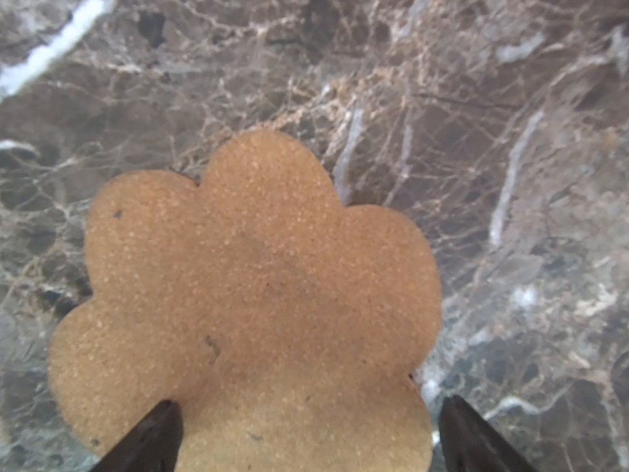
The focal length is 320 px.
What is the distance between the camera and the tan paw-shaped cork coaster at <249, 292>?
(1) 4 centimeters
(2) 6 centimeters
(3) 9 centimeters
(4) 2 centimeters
3
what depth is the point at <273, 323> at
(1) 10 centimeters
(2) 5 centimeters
1
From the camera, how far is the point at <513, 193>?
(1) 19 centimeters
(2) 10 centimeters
2
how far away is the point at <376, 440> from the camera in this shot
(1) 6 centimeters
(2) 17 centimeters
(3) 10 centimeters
3
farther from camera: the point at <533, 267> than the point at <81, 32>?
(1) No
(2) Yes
2
